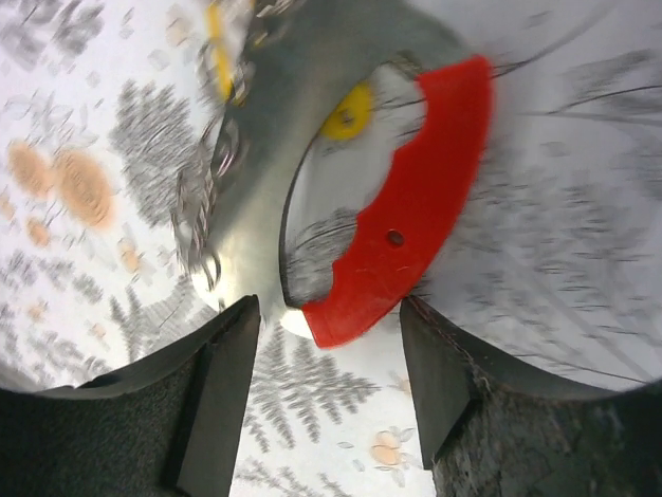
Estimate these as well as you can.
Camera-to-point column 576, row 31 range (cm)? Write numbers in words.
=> ten centimetres
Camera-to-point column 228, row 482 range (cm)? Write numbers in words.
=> eleven centimetres
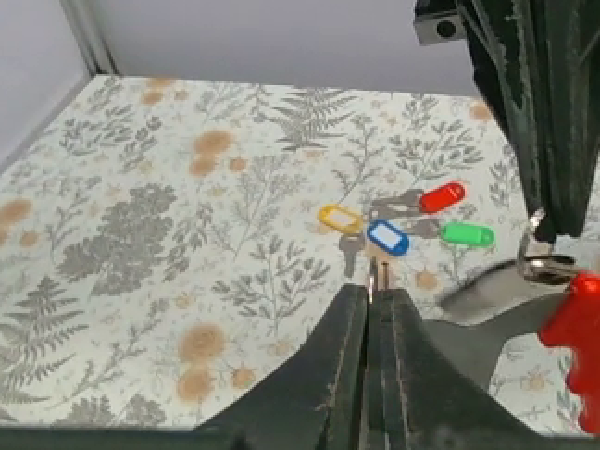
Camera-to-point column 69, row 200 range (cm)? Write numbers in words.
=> seventy-nine centimetres
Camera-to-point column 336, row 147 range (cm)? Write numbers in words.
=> seventy-eight centimetres
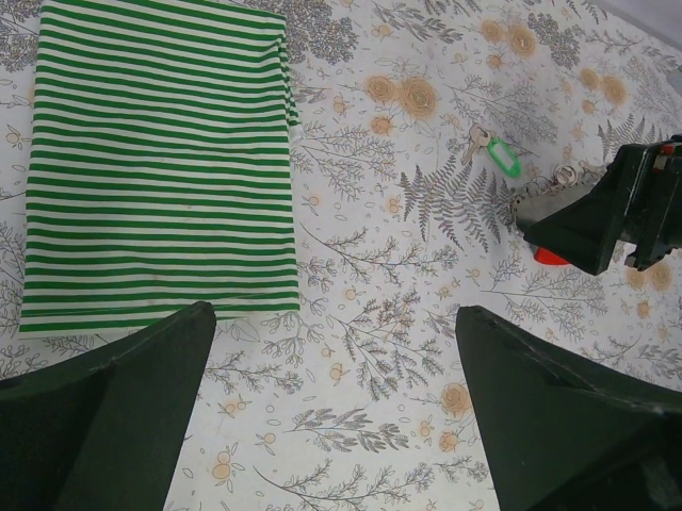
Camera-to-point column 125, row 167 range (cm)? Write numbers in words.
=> thirty-two centimetres
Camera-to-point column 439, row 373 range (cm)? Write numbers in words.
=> thirty-nine centimetres
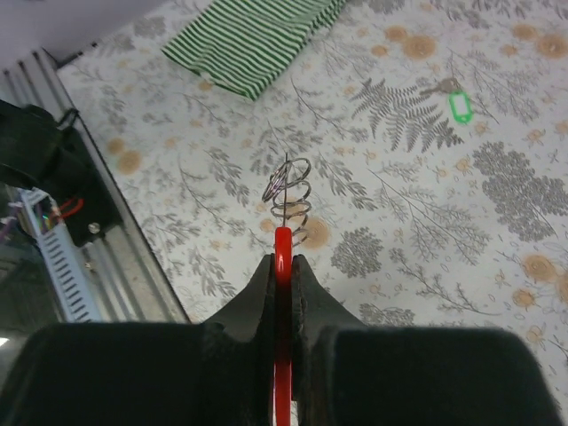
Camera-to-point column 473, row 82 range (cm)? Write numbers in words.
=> forty-six centimetres
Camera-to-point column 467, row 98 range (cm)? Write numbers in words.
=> forty-five centimetres
